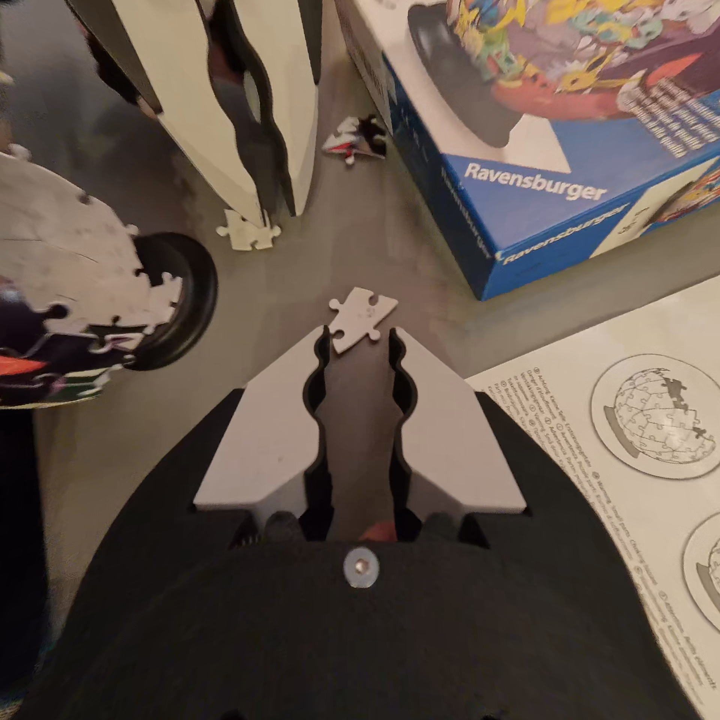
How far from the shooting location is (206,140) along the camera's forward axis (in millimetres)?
128

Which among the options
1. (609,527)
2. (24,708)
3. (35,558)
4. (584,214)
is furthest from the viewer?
(35,558)

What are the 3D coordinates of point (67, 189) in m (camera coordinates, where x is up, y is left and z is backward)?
(0.095, 0.163, -0.168)

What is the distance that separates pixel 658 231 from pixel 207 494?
0.20m

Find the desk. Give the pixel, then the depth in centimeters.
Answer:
(350,253), 17.1 centimeters

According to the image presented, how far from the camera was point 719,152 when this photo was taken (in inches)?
3.69

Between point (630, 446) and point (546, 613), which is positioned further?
point (630, 446)

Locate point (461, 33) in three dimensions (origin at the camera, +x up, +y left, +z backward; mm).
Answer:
(133, -41, -123)

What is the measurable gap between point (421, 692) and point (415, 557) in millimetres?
16

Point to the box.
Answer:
[545, 163]

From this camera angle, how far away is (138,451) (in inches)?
6.93

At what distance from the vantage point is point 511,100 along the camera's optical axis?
11.3 centimetres

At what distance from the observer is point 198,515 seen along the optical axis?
6.1 centimetres

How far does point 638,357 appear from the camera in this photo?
131 millimetres

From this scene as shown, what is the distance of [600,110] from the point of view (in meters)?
0.10

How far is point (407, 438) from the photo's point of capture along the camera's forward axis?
0.256 feet

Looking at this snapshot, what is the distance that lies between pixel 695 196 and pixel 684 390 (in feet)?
0.25

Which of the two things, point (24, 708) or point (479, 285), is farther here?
point (479, 285)

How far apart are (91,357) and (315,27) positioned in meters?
0.16
